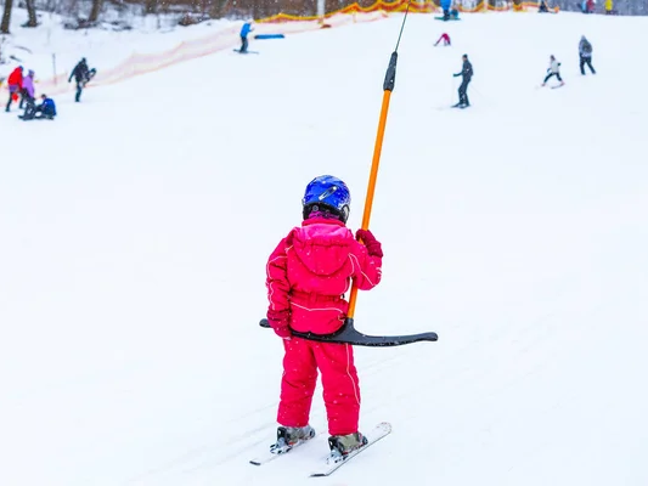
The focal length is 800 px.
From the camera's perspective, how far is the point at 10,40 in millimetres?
37646

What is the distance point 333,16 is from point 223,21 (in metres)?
9.28

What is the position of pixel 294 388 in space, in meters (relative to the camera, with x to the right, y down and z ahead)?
(-0.18, 0.88, 4.84)

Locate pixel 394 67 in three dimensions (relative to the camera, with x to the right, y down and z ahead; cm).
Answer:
(48, -119, 544)

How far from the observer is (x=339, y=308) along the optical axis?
15.4ft

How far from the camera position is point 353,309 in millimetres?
4848

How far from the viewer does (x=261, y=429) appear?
5.28 meters

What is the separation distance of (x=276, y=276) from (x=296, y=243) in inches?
8.6

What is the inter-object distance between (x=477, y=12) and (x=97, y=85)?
2227 cm

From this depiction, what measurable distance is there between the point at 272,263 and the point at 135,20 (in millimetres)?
42646

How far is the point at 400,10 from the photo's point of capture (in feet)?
133

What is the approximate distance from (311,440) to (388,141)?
15.9m

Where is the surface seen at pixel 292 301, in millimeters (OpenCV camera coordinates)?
(-184, 344, 4683)

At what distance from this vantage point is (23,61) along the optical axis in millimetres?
35459

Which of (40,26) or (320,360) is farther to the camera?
(40,26)

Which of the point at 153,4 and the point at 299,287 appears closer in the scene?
the point at 299,287

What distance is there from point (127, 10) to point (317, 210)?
142ft

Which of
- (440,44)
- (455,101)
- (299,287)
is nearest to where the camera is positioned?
(299,287)

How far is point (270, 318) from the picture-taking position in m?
4.65

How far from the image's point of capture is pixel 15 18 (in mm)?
40520

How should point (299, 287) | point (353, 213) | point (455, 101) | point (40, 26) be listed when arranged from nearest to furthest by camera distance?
point (299, 287) → point (353, 213) → point (455, 101) → point (40, 26)

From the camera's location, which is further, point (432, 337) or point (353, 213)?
point (353, 213)

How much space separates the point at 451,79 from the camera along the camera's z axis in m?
26.8
